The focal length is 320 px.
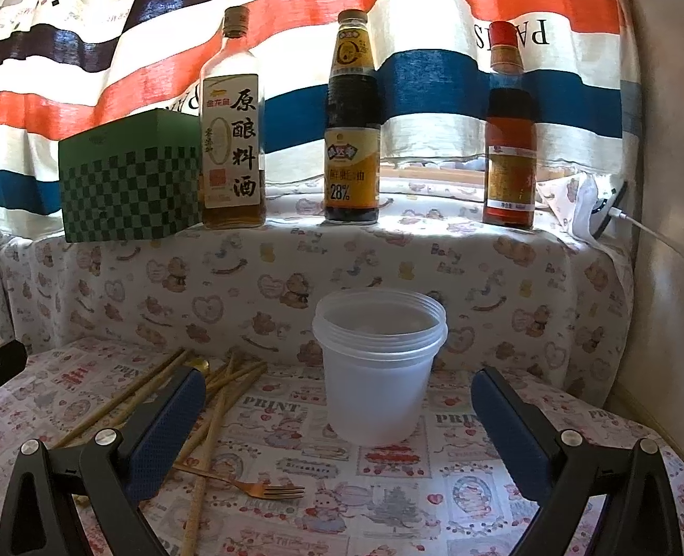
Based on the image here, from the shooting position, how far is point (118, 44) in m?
0.260

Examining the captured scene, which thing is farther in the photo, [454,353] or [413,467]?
[454,353]

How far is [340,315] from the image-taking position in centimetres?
24.8

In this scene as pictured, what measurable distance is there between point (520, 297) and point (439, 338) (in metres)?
0.152

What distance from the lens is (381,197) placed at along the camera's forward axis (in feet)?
1.282

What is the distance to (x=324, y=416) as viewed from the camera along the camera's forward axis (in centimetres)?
25.9

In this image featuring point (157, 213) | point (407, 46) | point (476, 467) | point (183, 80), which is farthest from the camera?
point (183, 80)

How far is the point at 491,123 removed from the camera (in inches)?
11.81

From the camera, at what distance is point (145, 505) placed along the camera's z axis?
0.468 ft

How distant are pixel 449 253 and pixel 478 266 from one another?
0.033 metres

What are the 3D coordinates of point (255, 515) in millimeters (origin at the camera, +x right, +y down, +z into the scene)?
(-54, 151, 156)

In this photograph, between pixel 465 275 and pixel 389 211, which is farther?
pixel 389 211

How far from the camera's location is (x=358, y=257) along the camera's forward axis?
29.7 cm

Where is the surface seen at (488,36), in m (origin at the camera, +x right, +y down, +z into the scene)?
(0.182, -0.299, 0.279)

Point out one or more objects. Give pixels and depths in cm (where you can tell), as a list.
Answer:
- white cable (681, 253)
- chopsticks (215, 415): 24.2 cm
- translucent plastic tub (379, 368): 19.3 cm
- gold fork (257, 485): 17.9 cm

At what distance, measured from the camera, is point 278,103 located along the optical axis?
315 millimetres

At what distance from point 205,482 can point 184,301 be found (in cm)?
19.9

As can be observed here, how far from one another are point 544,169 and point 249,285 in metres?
0.350
